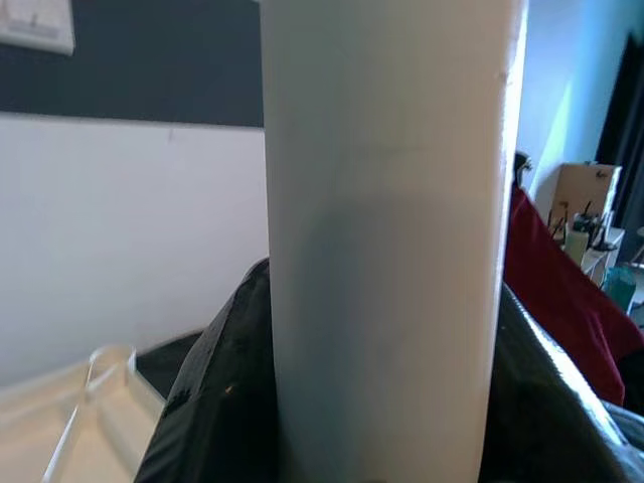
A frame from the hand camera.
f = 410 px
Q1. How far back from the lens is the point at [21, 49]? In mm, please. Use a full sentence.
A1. The point at [21, 49] lies at roughly 490 mm from the camera.

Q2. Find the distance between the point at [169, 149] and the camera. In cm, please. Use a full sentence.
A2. From the lens, the point at [169, 149] is about 66.7 cm away.

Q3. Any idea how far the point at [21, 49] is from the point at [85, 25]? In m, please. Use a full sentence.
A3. The distance from the point at [21, 49] to the point at [85, 25] is 0.084 m.

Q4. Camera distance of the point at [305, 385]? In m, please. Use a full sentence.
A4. Along the camera's viewing axis, the point at [305, 385] is 0.058 m out.

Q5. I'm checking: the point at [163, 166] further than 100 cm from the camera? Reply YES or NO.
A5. NO

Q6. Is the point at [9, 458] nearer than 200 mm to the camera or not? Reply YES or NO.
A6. NO

